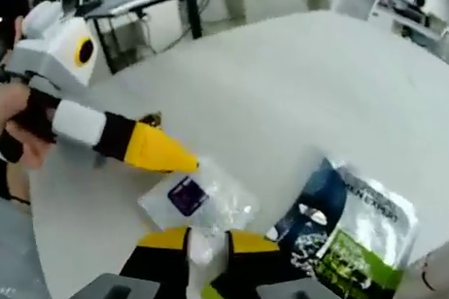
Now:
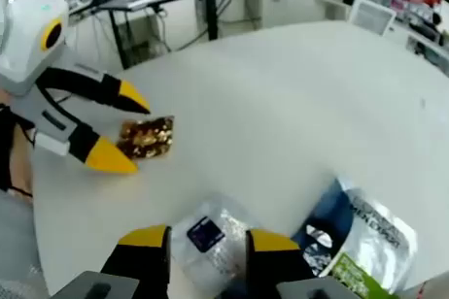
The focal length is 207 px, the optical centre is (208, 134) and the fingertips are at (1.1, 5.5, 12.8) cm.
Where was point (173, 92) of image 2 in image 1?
[161, 90]
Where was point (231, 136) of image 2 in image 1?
[220, 125]
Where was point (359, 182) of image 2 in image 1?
[349, 159]
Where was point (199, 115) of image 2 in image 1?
[188, 109]
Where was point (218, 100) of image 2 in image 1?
[205, 94]
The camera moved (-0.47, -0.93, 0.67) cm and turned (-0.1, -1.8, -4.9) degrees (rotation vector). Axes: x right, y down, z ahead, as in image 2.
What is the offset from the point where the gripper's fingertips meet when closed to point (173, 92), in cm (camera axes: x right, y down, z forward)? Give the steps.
In image 1: (161, 90)
Lens distortion: small
With the camera's turn undone = (161, 90) rotated by (0.1, 1.8, 4.9) degrees = (172, 86)
Parallax in y = 86 - 92 = -6 px, too small to triangulate
Estimated depth: about 28.0 cm
Right of the camera: about -4.9 cm
Down from the camera: about -5.8 cm
From the fingertips = (right, down, depth) - fingertips = (-4.9, -5.8, 28.0) - (1.1, 5.5, 12.8) = (-6.0, -11.3, 15.2) cm
Between the fingers? no
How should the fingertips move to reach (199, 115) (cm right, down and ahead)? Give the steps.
In image 1: (188, 109)
Lens distortion: small
With the camera's turn undone = (188, 109) rotated by (0.1, 1.8, 4.9) degrees = (197, 107)
Parallax in y = 107 - 115 = -8 px, too small to triangulate
Estimated depth: about 23.8 cm
Right of the camera = (x - centre x) * depth / focal length = (199 - 208) * 23.8 / 207 = -1.0 cm
Down from the camera = (y - centre y) * depth / focal length = (115 - 134) * 23.8 / 207 = -2.2 cm
From the fingertips = (right, down, depth) - fingertips = (-1.0, -2.2, 23.8) - (1.1, 5.5, 12.8) = (-2.1, -7.7, 11.0) cm
Between the fingers? no
